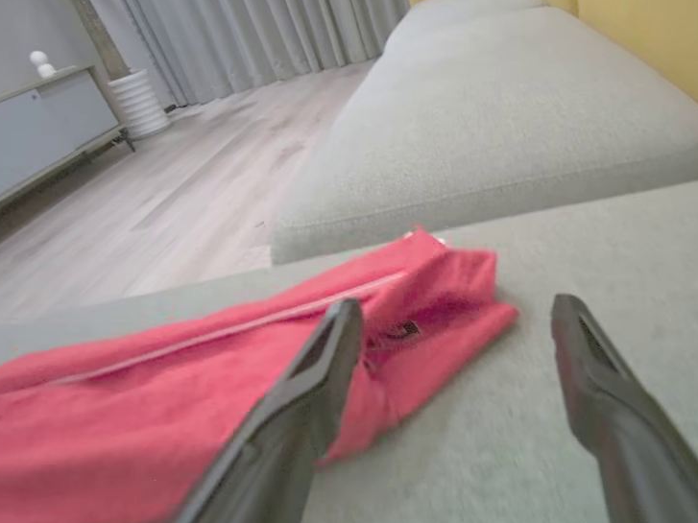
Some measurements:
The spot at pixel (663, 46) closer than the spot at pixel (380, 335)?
no

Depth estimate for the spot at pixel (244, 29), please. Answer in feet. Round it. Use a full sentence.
The spot at pixel (244, 29) lies at roughly 12 ft from the camera.

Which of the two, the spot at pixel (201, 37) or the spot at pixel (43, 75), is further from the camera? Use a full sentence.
Depth comparison of the spot at pixel (201, 37) and the spot at pixel (43, 75): the farther is the spot at pixel (201, 37).

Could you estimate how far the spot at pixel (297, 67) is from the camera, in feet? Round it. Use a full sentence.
The distance between the camera and the spot at pixel (297, 67) comes out to 12 ft.

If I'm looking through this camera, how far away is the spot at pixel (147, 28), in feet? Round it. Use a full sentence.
In this image, the depth of the spot at pixel (147, 28) is roughly 12 ft.

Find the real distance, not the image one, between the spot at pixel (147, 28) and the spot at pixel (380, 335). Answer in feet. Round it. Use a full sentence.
The 3D distance between the spot at pixel (147, 28) and the spot at pixel (380, 335) comes to 14 ft.

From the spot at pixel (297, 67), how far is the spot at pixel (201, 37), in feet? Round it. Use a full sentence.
The vector from the spot at pixel (297, 67) to the spot at pixel (201, 37) has a length of 2 ft.

